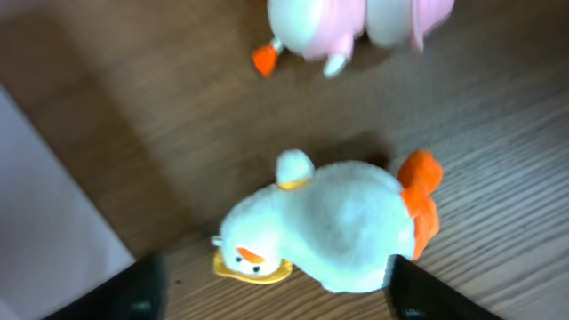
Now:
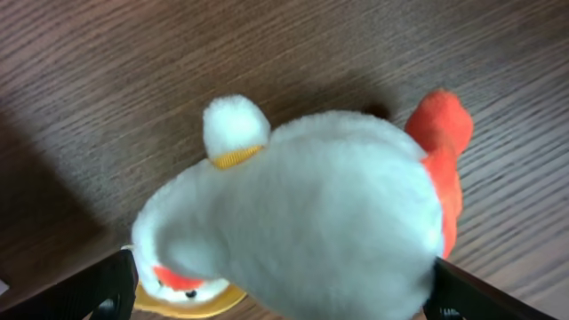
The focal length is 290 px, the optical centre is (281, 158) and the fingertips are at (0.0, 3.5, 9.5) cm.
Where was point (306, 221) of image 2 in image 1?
[335, 223]
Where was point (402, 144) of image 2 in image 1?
[391, 183]
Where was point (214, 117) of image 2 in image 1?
[283, 161]
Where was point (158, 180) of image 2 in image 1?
[236, 197]
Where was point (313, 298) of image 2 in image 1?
[336, 261]
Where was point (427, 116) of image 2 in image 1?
[409, 167]
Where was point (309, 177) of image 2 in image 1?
[338, 199]
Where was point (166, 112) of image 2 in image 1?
[245, 155]
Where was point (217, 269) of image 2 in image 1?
[280, 251]
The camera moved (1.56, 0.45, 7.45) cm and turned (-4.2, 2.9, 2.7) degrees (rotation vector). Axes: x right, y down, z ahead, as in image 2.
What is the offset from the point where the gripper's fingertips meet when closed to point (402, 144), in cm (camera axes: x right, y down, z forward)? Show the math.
In image 1: (391, 183)
Lens distortion: small
Without the rotation = (391, 183) rotated by (4.2, -2.9, -2.7) degrees = (375, 157)
Parallax in x = 375 - 402 = -27 px
Pixels from centre = 375 - 281 = 94 px
Depth = (focal length * move right - pixels from centre * move ahead) / parallax = (290 * 1.56 - 94 * 7.45) / (-27) = (452.4 - 700.3) / (-27) = -247.9 / (-27) = 9.2 cm
Right of the camera = (x - centre x) * depth / focal length = (402 - 281) * 9.2 / 290 = 3.8 cm
Down from the camera = (y - centre y) * depth / focal length = (144 - 158) * 9.2 / 290 = -0.4 cm
From the fingertips = (right, down, depth) - fingertips = (3.8, -0.4, 9.2) - (0.0, 3.5, 9.5) = (3.8, -3.9, -0.3) cm
Would the fingertips close on that exact spot? no
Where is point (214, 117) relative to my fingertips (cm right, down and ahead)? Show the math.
In image 1: (283, 161)
Lens distortion: small
Without the rotation = (283, 161) rotated by (4.2, -2.9, -2.7) degrees = (268, 140)
Parallax in x = 268 - 214 = 54 px
Pixels from centre = 268 - 281 = -13 px
Depth = (focal length * move right - pixels from centre * move ahead) / parallax = (290 * 1.56 - (-13) * 7.45) / 54 = (452.4 - (-96.85)) / 54 = 549.25 / 54 = 10.2 cm
Right of the camera = (x - centre x) * depth / focal length = (214 - 281) * 10.2 / 290 = -2.4 cm
Down from the camera = (y - centre y) * depth / focal length = (117 - 158) * 10.2 / 290 = -1.4 cm
From the fingertips = (right, down, depth) - fingertips = (-2.4, -1.4, 10.2) - (0.0, 3.5, 9.5) = (-2.4, -4.9, 0.7) cm
Would the fingertips close on that exact spot? no
